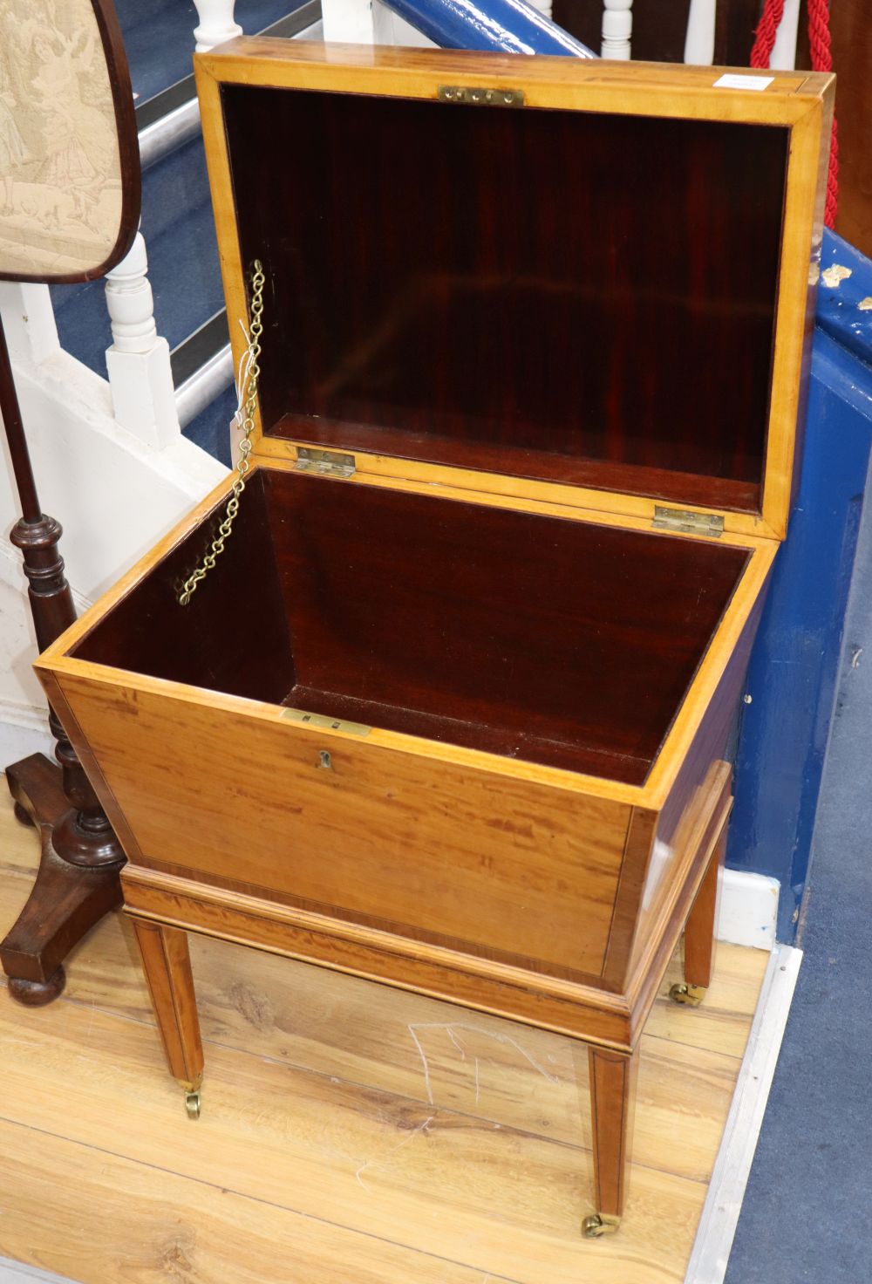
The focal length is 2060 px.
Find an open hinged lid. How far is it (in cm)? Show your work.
Location: (526, 271)
Edges: (212, 189), (803, 343)
Size in the image = √((803 - 212)² + (343 - 189)²) = 611 px
Physical size ≈ 59.7 cm
Depth = focal length × physical size / size in the image = 2060 × 59.7 / 611 = 201.3 cm
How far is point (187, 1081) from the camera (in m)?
2.243
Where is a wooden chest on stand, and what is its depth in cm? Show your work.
Location: (470, 535)
Edges: (192, 1109), (560, 58)
Size in the image = √((560 - 192)² + (1109 - 58)²) = 1114 px
Physical size ≈ 109.1 cm
Depth = focal length × physical size / size in the image = 2060 × 109.1 / 1114 = 201.7 cm
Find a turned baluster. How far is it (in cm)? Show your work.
Location: (139, 353)
Edges: (136, 235), (154, 446)
Size in the image = √((154 - 136)² + (446 - 235)²) = 212 px
Physical size ≈ 24.2 cm
Depth = focal length × physical size / size in the image = 2060 × 24.2 / 212 = 235.2 cm
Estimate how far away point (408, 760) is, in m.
1.775
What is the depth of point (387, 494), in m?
2.139
